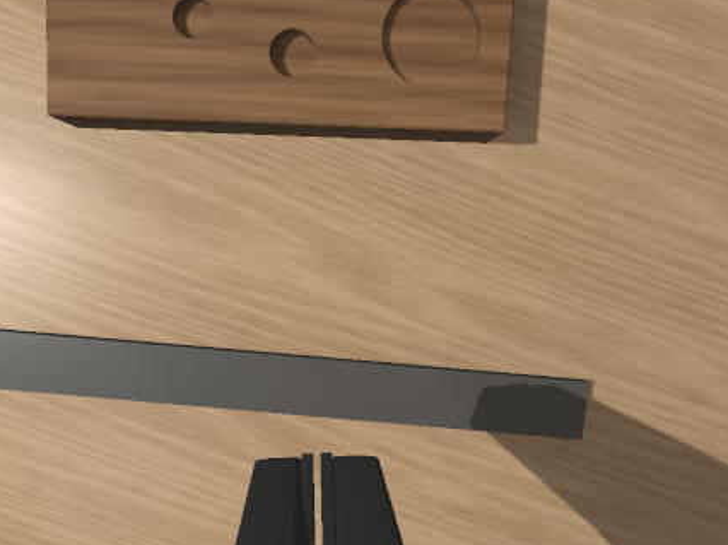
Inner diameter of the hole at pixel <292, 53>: 0.4 inches
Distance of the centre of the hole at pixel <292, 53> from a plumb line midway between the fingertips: 3.2 inches
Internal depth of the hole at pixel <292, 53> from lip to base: 0.2 inches
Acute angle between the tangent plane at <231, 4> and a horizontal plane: 0 deg
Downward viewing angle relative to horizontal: 85 deg
